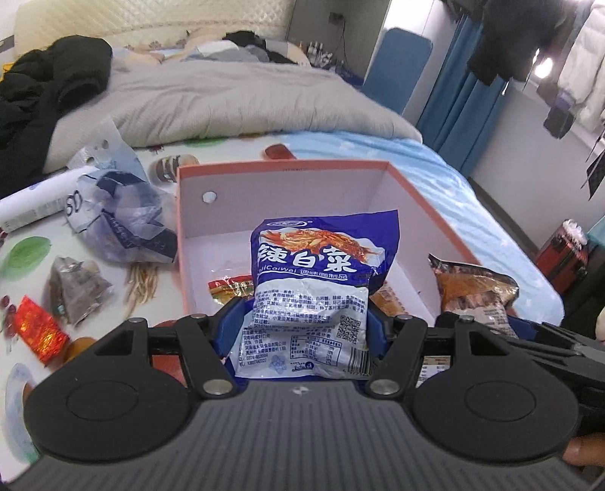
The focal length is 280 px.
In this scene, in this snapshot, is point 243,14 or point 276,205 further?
point 243,14

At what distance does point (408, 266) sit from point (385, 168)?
151 millimetres

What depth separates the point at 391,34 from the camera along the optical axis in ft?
4.266

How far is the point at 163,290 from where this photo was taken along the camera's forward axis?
0.313 metres

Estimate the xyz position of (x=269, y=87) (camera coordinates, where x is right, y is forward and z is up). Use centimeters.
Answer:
(-8.7, 67.4, 39.8)

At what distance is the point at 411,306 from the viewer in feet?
1.189

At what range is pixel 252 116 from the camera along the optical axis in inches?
22.74

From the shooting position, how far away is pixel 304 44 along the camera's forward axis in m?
1.609

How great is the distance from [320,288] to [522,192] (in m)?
2.226

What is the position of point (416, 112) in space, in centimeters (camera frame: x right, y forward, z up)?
(92.9, 202.2, 101.6)

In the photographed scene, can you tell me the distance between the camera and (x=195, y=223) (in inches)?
14.14

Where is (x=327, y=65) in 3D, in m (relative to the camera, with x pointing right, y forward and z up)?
(0.164, 1.633, 1.141)

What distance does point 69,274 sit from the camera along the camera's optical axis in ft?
0.785

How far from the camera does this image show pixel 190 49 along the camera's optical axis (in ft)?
3.741

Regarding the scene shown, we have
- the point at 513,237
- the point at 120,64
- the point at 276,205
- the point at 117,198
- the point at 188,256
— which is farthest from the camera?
the point at 513,237

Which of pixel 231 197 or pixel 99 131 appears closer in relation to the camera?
pixel 231 197

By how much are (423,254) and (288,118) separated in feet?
1.442

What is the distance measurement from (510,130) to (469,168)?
0.480 metres

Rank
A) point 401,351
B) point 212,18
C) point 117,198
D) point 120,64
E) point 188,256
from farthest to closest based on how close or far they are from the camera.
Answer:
point 212,18, point 120,64, point 188,256, point 117,198, point 401,351

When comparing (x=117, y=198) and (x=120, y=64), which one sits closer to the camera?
(x=117, y=198)

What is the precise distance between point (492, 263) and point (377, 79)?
1449 millimetres

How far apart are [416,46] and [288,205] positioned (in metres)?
1.455

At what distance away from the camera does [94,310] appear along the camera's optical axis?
0.265 meters
